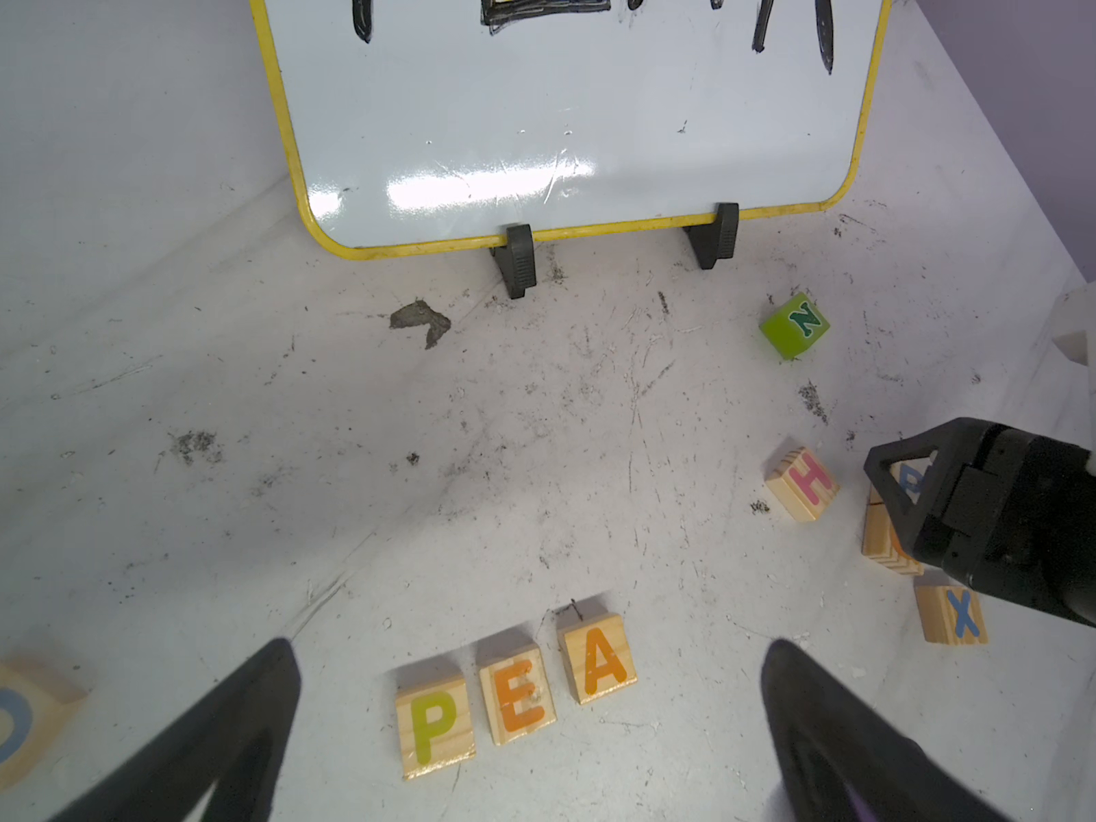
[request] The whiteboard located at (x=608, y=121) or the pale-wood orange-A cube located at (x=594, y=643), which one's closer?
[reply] pale-wood orange-A cube
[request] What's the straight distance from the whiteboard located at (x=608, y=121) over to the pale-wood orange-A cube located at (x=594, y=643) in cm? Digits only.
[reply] 25.5
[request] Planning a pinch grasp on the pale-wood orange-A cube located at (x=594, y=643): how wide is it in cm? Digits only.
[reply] 3.2
